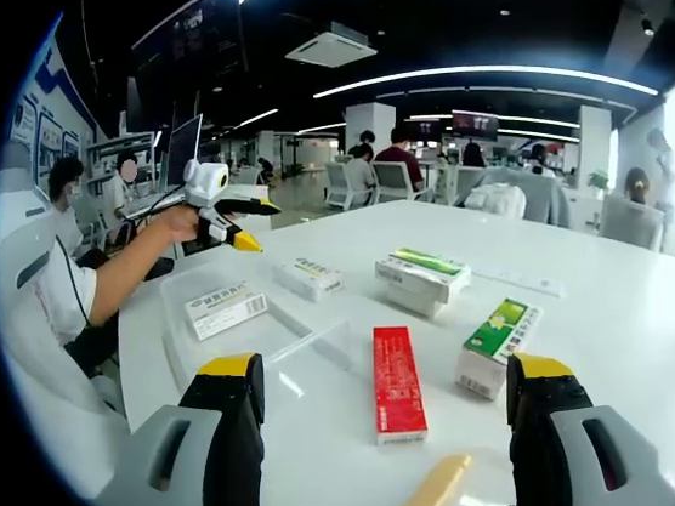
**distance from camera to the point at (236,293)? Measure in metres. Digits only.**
0.359

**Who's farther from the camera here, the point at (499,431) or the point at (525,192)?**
point at (525,192)

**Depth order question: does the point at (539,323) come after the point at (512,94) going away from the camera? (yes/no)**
No.

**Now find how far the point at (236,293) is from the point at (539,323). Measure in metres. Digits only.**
0.445

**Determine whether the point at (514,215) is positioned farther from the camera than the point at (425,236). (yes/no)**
Yes.

